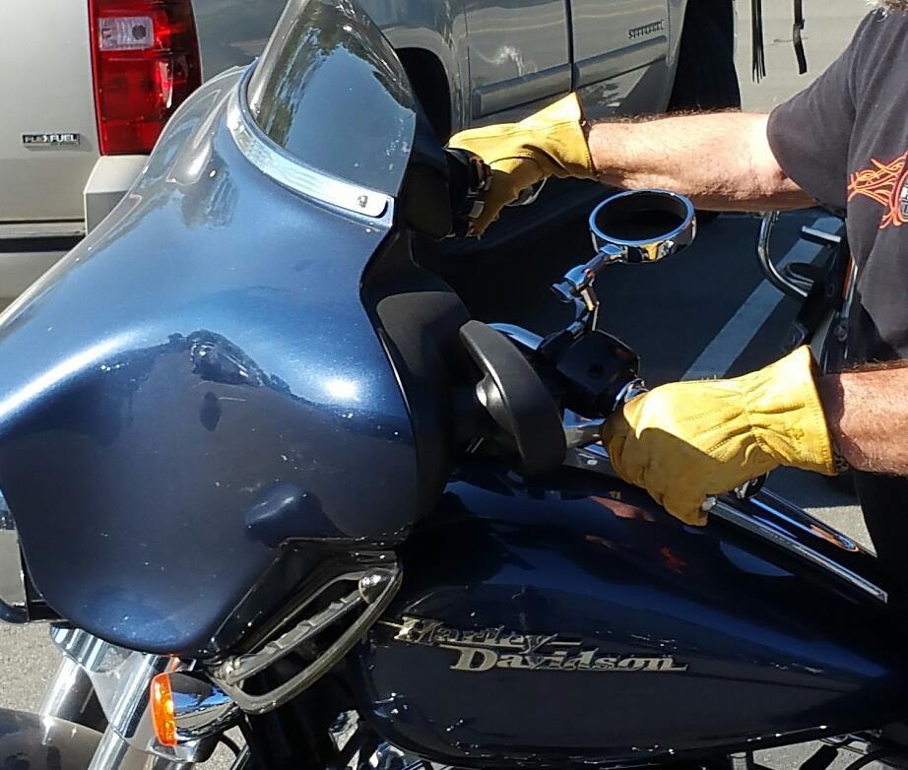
What depth does the camera see the amber turn signal lens at [163, 710] at? Tell me briefly. About 1.55 m.
What's the distance from my viewpoint to the surface at [206, 306]? Tell me briefly. Somewhere near 1.43 m.
what depth is the yellow leather glove at [721, 433] at
Tell me briefly. 1.56 m from the camera.
camera to the surface at [191, 215] distance pls
Tell me briefly. 1.53 m.
depth from camera for the surface at [602, 643]
Tell me briefly. Close to 1.55 m.
